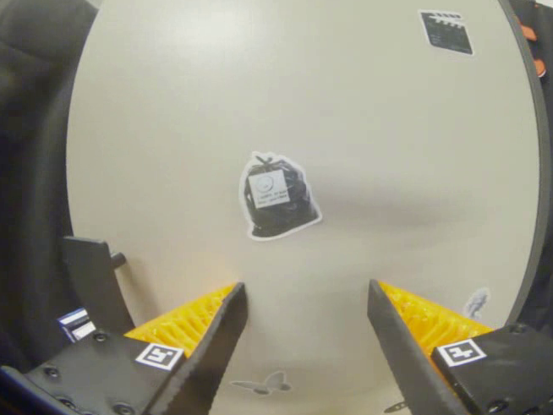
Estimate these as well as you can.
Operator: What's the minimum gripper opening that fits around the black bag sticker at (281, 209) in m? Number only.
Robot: 0.039
